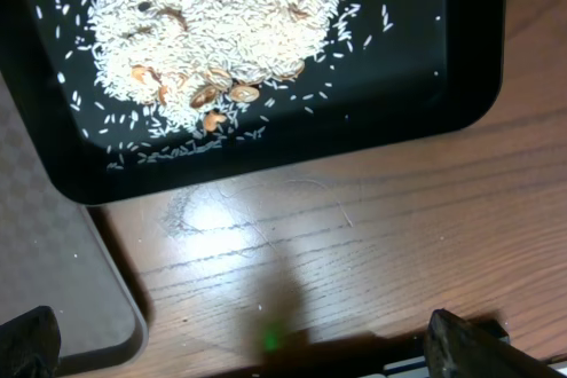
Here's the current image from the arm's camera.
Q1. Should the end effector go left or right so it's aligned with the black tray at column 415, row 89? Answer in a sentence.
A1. The side of the gripper that the black tray is on is the right.

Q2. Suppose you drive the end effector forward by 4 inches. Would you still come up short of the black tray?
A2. Yep

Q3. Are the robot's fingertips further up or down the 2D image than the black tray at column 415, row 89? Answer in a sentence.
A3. In the 2D image, the robot's fingertips appear further down.

